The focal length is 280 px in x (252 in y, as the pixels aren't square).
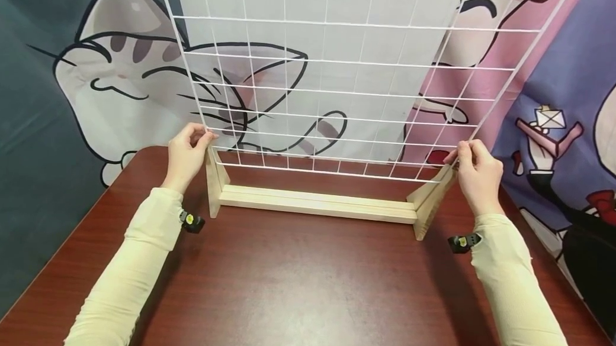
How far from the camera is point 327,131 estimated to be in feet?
2.350

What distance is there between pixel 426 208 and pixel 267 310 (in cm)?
37.8

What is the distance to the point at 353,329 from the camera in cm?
47.4

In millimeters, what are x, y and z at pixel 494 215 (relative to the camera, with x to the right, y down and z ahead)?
(280, 71, 432)

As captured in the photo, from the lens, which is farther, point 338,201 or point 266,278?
point 338,201

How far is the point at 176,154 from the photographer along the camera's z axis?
44.6 centimetres

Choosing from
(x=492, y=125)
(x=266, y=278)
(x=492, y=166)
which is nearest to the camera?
(x=492, y=166)

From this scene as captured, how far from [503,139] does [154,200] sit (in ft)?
2.529

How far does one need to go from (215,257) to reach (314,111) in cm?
41.4

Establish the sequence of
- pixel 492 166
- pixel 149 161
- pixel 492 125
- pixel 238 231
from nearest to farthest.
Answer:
pixel 492 166 < pixel 238 231 < pixel 492 125 < pixel 149 161

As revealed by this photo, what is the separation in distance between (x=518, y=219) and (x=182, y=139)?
777 mm

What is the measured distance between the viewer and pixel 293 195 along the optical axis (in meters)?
0.639

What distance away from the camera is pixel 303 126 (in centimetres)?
70.9

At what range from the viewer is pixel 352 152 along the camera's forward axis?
749 mm

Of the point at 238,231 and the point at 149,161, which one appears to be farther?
the point at 149,161

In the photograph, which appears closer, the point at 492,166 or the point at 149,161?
the point at 492,166

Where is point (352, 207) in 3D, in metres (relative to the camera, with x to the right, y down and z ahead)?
(0.101, 0.086, 0.637)

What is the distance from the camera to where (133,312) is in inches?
13.99

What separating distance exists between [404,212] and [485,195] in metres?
0.210

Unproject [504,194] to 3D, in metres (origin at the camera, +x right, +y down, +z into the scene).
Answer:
(0.504, 0.060, 0.737)

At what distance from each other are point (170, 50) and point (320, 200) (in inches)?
19.15

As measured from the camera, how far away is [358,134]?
0.708 m

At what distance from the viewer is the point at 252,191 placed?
63.6 centimetres
